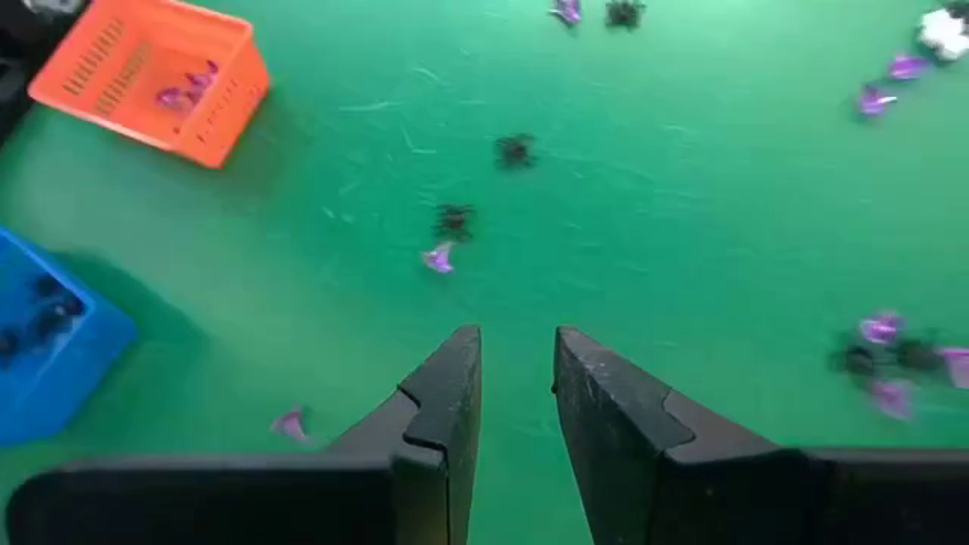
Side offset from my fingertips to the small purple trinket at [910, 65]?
For the small purple trinket at [910, 65]: 28.1 cm to the right.

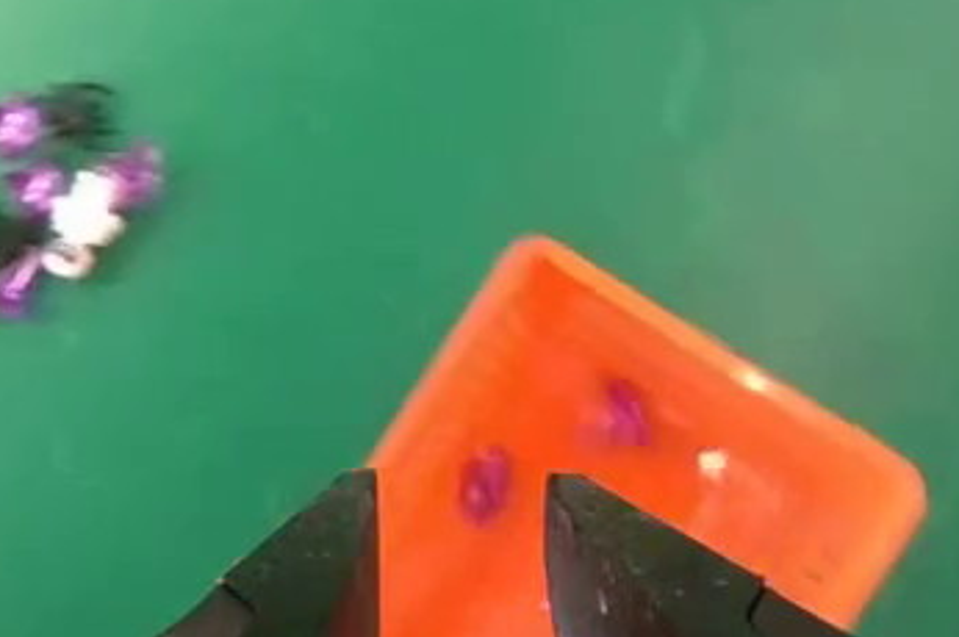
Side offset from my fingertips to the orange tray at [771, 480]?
For the orange tray at [771, 480]: 10.2 cm to the right.

